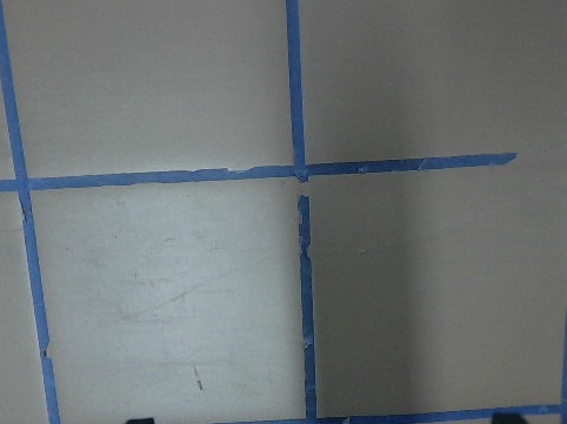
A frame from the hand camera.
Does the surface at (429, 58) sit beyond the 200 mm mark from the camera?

yes

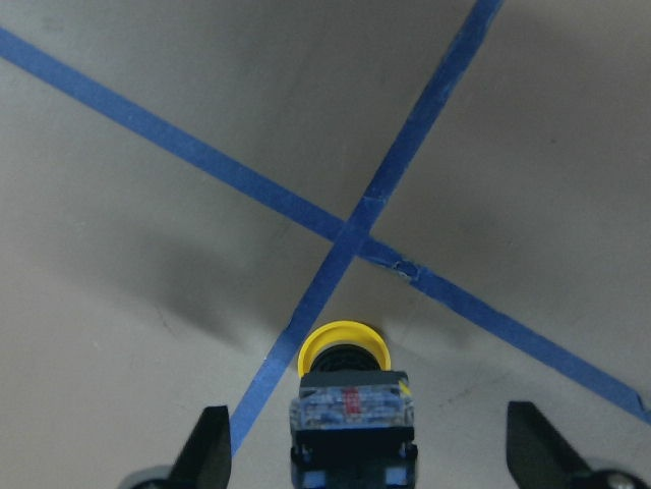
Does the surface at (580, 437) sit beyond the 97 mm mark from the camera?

yes

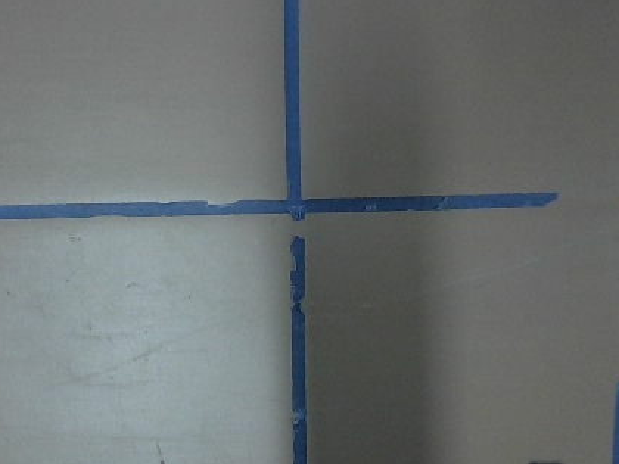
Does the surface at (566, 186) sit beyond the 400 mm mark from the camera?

yes

